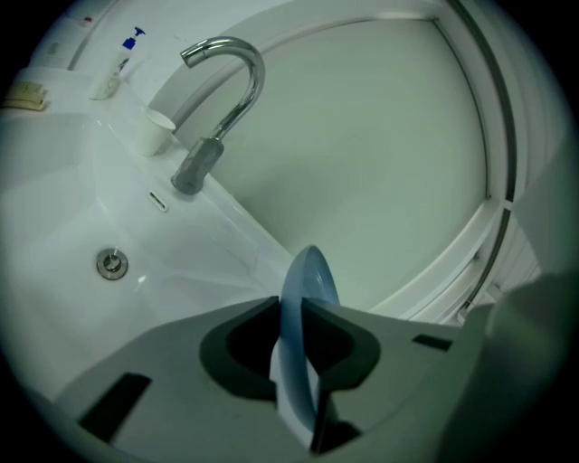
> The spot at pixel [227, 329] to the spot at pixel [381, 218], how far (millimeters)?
It's about 660 mm.
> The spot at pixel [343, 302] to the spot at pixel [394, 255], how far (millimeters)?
It's about 426 mm.
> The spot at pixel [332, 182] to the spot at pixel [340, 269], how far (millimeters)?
It's about 421 mm.
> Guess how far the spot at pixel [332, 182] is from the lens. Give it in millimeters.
The depth is 453 mm.
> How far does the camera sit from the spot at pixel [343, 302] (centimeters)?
Somewhere near 78.0 cm.
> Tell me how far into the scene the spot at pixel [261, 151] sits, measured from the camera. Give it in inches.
Approximately 15.5 in.
